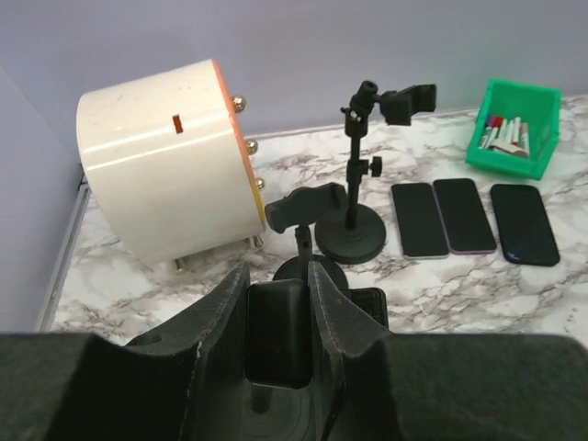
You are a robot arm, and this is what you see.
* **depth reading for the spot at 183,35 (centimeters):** 57.0
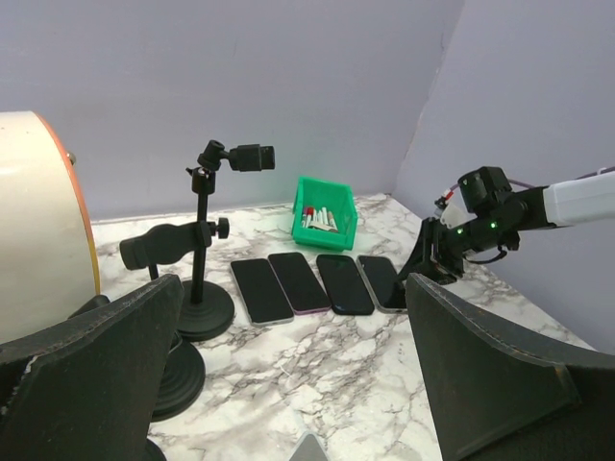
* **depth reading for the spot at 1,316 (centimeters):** 34.9
